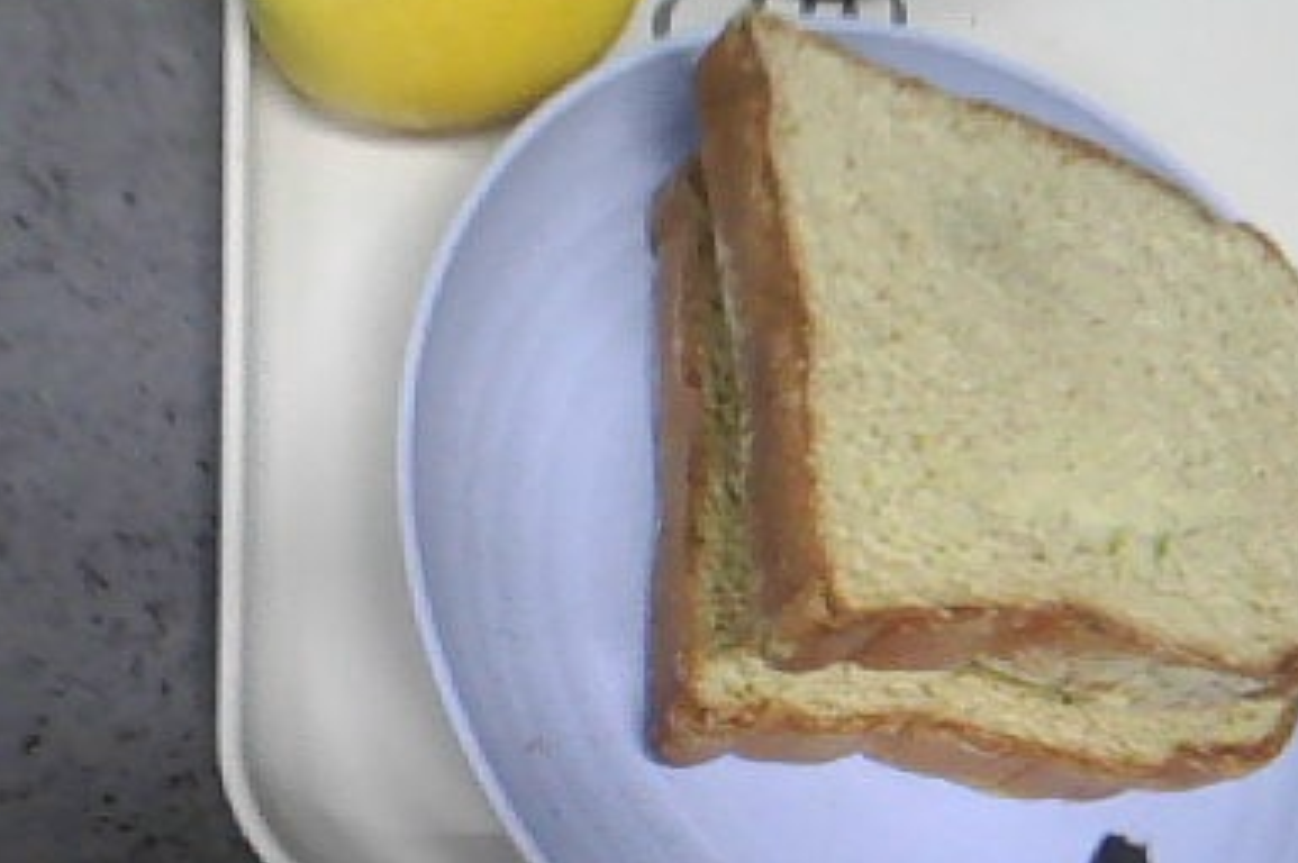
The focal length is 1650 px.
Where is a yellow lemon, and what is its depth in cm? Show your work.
Pixel: (399, 35)
Edges: (261, 40), (615, 40)
Size in pixels = 615 - 261 = 354 px
Actual size ~ 6.1 cm
Depth = focal length * actual size / size in pixels = 1650 * 6.1 / 354 = 28.4 cm
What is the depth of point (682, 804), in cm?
29.1
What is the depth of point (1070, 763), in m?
0.30
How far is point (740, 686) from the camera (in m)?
0.28
